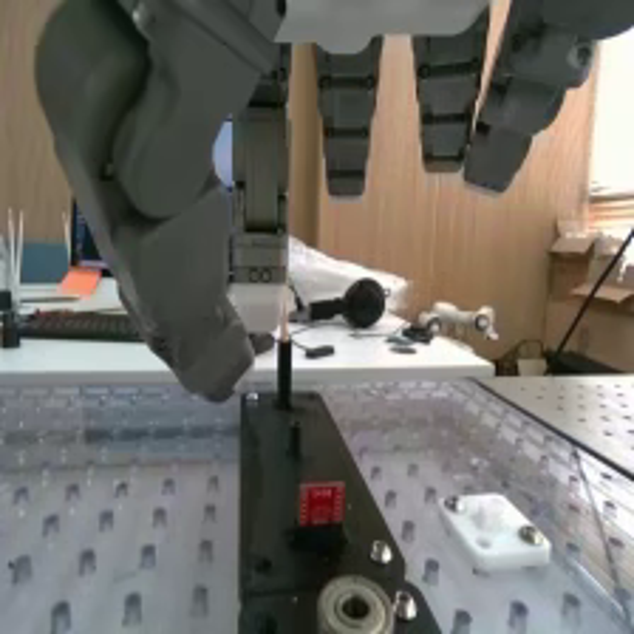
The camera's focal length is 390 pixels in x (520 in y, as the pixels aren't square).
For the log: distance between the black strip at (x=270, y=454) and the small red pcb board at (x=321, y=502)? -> 0.078 metres.
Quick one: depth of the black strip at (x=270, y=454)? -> 0.240 metres.
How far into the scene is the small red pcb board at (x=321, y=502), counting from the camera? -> 0.168 metres.
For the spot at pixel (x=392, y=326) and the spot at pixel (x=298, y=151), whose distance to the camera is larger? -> The spot at pixel (x=298, y=151).
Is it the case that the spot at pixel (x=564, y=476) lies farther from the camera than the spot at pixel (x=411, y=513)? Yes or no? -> Yes.
